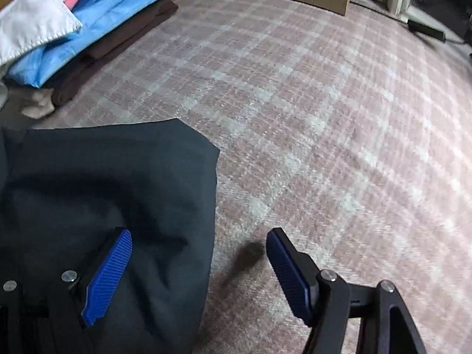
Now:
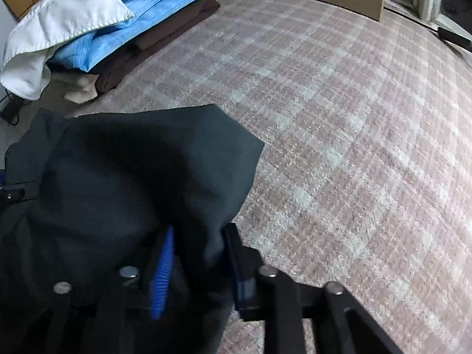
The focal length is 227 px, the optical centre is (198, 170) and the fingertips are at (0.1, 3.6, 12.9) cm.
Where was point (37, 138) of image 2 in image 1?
out of view
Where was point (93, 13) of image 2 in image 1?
[42, 26]
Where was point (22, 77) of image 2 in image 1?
out of view
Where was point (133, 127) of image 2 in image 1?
[85, 143]
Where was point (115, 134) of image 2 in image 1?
[69, 150]
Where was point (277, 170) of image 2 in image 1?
[231, 181]
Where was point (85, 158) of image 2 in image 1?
[43, 175]
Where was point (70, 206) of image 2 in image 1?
[33, 222]
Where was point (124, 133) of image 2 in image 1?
[77, 149]
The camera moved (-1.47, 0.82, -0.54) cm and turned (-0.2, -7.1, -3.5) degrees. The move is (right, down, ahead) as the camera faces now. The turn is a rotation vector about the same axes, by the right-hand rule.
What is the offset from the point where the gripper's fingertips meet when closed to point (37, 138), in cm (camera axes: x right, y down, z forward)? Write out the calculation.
Same point in image 1: out of view, so can't triangulate
Depth by eye ≈ 17.1 cm
Right of the camera ≈ -15.0 cm
Down from the camera ≈ -3.0 cm
From the fingertips = (right, down, depth) - fingertips = (-15.0, -3.0, 17.1) - (0.1, 3.6, 12.9) = (-15.1, -6.6, 4.2) cm
Between the fingers? no
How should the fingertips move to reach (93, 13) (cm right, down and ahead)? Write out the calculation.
Same point in image 1: (42, 26)
Lens distortion: too large to triangulate
Depth by eye ≈ 14.6 cm
Right of the camera ≈ -9.1 cm
Down from the camera ≈ -13.6 cm
From the fingertips = (right, down, depth) - fingertips = (-9.1, -13.6, 14.6) - (0.1, 3.6, 12.9) = (-9.2, -17.2, 1.7) cm
Between the fingers? no
